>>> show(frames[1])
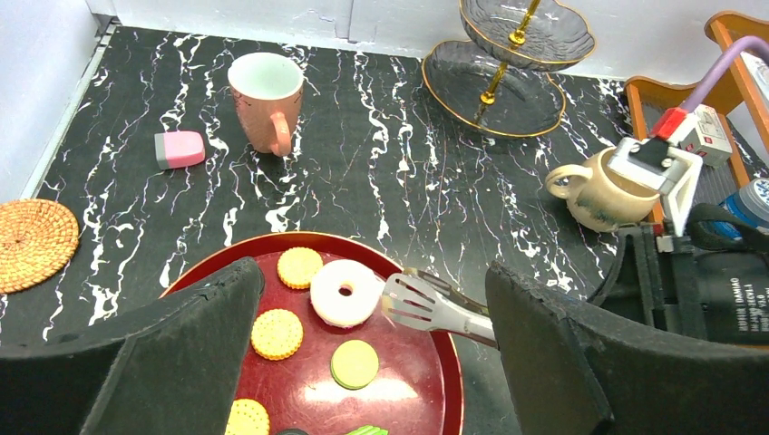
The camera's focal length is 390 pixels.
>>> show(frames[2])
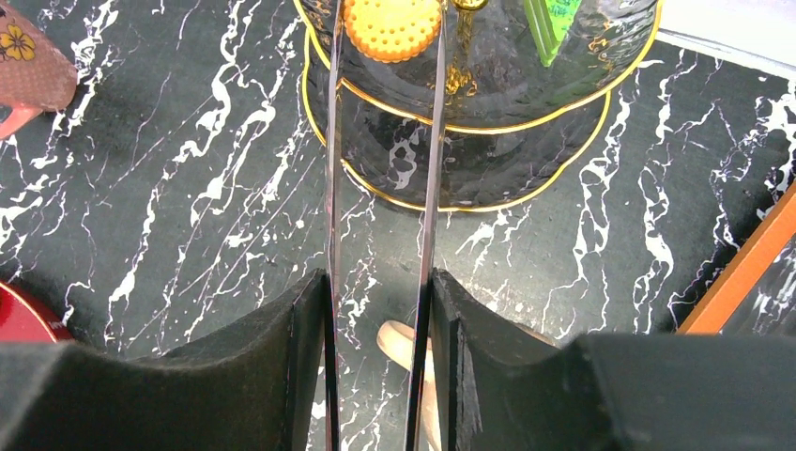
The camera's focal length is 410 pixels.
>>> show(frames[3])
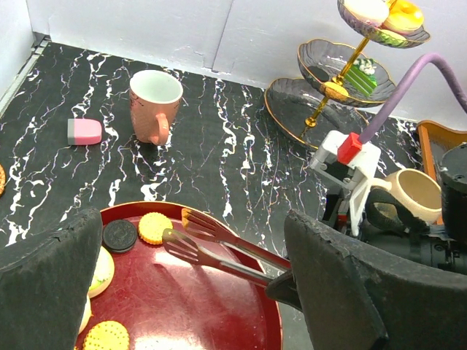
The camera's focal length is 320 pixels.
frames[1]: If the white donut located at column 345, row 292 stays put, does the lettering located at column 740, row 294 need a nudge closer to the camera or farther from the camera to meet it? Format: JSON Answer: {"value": "farther"}
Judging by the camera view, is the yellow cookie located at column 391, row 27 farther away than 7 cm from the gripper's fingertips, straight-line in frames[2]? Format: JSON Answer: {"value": true}
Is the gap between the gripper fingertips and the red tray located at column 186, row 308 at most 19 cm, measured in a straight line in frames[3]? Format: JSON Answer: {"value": false}
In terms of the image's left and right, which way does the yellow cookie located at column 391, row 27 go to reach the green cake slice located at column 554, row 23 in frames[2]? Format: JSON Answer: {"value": "right"}
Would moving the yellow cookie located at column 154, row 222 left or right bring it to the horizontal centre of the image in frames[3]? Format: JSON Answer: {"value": "right"}
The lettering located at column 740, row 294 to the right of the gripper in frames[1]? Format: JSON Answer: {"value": true}
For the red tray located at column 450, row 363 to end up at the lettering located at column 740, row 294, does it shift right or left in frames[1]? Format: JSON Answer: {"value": "right"}
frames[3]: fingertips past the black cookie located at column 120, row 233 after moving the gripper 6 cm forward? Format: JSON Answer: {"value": false}
